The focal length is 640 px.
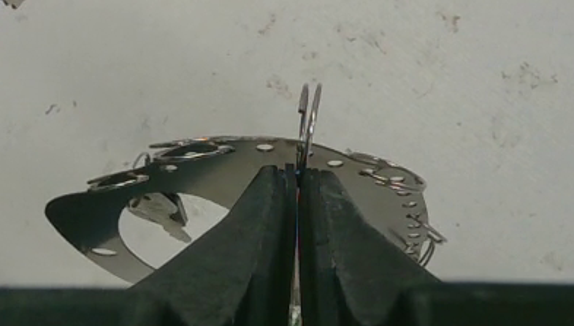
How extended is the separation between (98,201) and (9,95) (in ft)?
0.981

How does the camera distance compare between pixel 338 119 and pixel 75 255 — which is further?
pixel 338 119

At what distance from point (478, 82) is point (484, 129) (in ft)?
0.117

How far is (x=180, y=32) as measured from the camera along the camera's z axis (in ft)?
1.474

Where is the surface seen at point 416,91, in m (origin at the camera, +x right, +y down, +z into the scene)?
(0.088, -0.049, 0.426)

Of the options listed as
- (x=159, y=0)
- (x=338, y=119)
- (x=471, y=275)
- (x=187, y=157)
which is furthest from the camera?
(x=159, y=0)

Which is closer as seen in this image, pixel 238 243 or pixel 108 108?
pixel 238 243

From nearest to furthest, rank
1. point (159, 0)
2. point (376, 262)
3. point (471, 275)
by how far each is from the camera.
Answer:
point (376, 262), point (471, 275), point (159, 0)

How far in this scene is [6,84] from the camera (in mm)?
437

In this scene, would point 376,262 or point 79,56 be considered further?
point 79,56

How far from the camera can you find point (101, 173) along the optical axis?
0.410 meters

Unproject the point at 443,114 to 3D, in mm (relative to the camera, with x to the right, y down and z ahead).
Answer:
(104, -32, 419)

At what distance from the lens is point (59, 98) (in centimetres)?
43.1

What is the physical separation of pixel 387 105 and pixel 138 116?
0.167m

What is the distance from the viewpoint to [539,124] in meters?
0.414

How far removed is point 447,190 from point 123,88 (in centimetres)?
22.5

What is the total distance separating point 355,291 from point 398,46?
15.06 inches

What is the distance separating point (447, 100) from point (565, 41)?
0.101m

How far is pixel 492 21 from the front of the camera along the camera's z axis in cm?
44.6

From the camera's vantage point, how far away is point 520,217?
15.37 inches

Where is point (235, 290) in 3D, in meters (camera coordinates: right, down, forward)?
(-0.006, 0.015, 0.079)

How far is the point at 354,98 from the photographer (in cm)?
42.5

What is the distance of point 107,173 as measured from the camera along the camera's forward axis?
0.409m
